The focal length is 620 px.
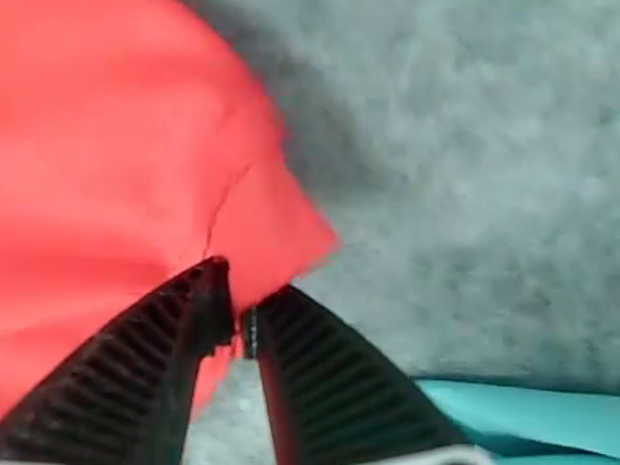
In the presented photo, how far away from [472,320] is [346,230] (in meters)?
0.040

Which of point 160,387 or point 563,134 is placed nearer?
point 160,387

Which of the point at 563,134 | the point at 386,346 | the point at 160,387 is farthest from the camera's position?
the point at 386,346

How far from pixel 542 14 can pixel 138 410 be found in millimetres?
94

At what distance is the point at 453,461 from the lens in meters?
0.081

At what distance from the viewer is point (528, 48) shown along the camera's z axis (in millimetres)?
114

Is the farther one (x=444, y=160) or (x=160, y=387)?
(x=444, y=160)

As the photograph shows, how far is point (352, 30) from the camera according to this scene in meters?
0.112

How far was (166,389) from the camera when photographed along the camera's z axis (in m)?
0.098

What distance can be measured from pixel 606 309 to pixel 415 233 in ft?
0.167

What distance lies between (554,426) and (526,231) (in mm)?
55

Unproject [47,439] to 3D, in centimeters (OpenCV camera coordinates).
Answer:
(-3.6, 2.8, 8.4)

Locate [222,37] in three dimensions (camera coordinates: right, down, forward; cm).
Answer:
(-1.6, -3.7, 11.5)

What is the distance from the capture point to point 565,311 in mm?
152

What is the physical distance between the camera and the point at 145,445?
8.7 cm

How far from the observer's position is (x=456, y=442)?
0.288 feet

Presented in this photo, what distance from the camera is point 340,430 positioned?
0.093 m

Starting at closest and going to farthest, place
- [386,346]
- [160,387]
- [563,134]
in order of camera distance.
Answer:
[160,387] → [563,134] → [386,346]

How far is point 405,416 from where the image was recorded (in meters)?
0.094

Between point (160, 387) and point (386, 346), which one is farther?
point (386, 346)

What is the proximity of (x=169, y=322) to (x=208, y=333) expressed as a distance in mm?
13

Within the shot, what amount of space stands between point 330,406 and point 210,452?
0.103 meters

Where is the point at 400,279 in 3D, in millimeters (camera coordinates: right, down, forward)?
(21, 11, 146)
